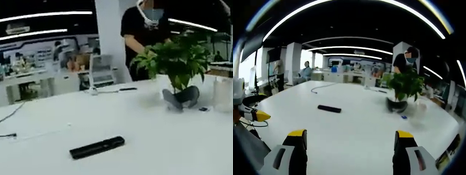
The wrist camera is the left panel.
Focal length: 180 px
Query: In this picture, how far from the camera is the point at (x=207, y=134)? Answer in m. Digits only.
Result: 0.46
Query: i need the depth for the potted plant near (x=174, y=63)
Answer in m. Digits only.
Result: 0.74
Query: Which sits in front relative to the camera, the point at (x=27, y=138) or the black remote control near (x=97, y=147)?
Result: black remote control near (x=97, y=147)
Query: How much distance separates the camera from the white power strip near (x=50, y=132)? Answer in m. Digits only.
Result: 0.55
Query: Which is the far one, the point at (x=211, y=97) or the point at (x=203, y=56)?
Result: point at (x=211, y=97)
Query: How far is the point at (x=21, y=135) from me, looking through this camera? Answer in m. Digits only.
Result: 0.53
